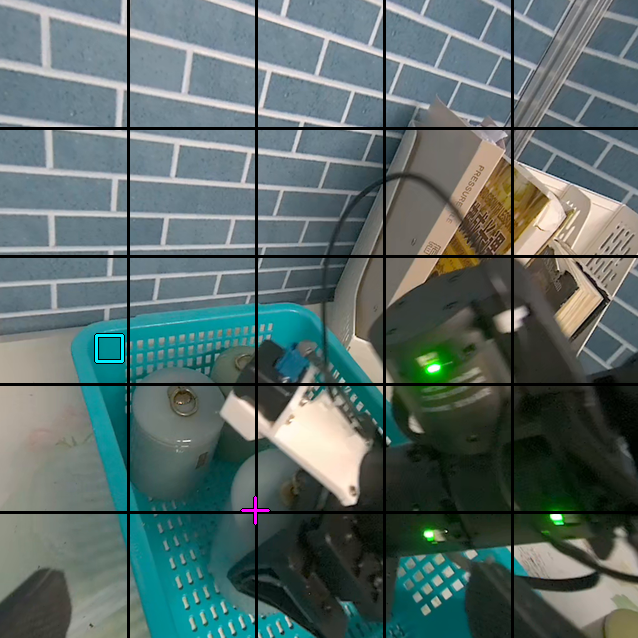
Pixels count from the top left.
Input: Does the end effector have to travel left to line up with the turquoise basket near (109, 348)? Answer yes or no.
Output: yes
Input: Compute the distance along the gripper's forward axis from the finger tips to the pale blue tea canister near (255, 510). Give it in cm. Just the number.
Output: 13.4
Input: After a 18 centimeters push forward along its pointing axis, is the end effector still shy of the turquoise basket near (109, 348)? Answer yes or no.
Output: yes
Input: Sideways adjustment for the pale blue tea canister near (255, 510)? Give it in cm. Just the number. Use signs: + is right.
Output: -0.8
